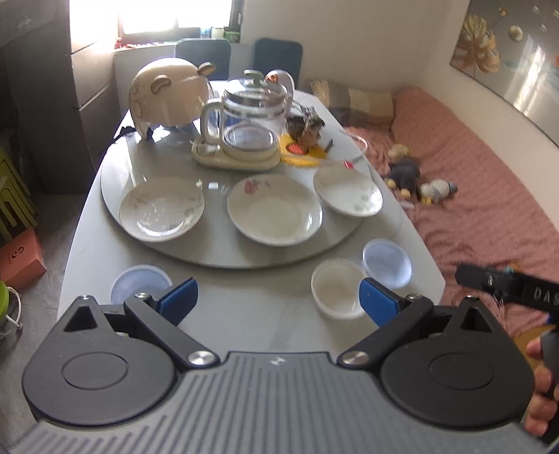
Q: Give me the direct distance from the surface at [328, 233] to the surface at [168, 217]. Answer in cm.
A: Around 35.4 centimeters.
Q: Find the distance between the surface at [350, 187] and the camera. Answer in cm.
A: Around 71.3 centimeters.
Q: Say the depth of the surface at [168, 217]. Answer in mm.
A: Around 542 millimeters.
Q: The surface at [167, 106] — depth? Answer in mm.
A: Around 616 millimeters.
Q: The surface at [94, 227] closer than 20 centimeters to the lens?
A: No.
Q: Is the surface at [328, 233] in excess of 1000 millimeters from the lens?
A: No.
